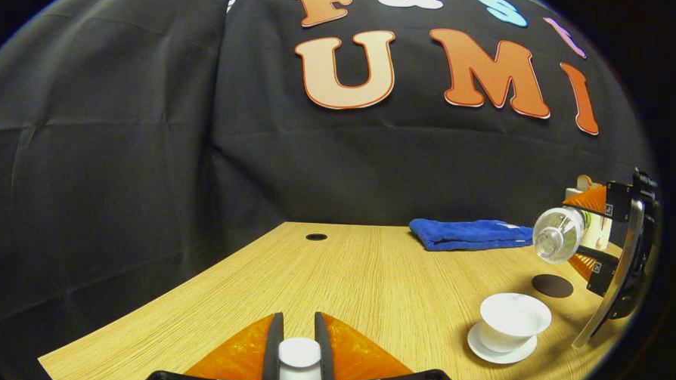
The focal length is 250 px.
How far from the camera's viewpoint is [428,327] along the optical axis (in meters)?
0.248

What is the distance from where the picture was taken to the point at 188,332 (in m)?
0.196

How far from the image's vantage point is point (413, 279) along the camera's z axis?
0.394 metres

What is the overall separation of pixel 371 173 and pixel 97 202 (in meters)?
0.722

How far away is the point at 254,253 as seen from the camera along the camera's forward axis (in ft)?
1.677

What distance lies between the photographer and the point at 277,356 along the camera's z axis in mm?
83

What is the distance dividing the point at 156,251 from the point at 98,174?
10.41 inches

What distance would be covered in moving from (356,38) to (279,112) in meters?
0.391

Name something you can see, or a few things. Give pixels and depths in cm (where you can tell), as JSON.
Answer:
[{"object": "coaster", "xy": [553, 285]}, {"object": "counter", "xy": [370, 278], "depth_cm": 40.5}, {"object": "open cup", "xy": [513, 313]}, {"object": "white lid", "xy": [300, 354], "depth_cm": 8.8}]

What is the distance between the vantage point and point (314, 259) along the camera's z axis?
492mm

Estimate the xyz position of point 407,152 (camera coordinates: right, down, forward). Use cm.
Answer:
(20.7, -12.5, 68.4)

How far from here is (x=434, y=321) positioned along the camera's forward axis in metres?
0.260

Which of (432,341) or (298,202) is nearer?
(432,341)

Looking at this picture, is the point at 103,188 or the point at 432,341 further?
the point at 103,188

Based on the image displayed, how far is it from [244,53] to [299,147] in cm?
47.6

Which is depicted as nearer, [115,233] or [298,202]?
[115,233]

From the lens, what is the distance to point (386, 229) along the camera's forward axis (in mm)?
720

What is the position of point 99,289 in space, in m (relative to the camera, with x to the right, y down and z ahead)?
(-0.507, 0.235, 0.283)
